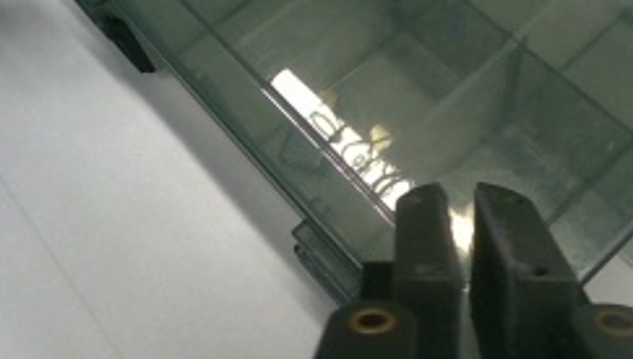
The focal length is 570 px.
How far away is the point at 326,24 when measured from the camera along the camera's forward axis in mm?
164

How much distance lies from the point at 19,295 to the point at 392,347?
157 millimetres

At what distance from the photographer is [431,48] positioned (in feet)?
0.587

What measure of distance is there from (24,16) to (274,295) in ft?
0.479

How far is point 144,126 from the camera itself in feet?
0.655

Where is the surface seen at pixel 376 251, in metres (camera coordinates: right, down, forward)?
(0.011, 0.013, 0.101)

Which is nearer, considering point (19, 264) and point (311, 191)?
point (311, 191)

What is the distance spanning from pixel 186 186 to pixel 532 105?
10.9cm

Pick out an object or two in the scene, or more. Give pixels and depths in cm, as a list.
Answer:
- box (483,37): 14.6 cm

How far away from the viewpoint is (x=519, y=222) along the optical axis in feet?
0.278

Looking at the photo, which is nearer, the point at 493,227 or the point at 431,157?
the point at 493,227

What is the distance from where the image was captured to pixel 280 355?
0.160m

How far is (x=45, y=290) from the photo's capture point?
7.26 inches

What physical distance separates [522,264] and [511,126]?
0.333ft

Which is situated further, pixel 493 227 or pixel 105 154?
pixel 105 154

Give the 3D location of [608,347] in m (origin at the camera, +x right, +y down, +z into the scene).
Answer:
(0.033, 0.019, 0.059)

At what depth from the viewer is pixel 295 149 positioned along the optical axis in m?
0.129

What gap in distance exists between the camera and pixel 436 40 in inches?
6.74
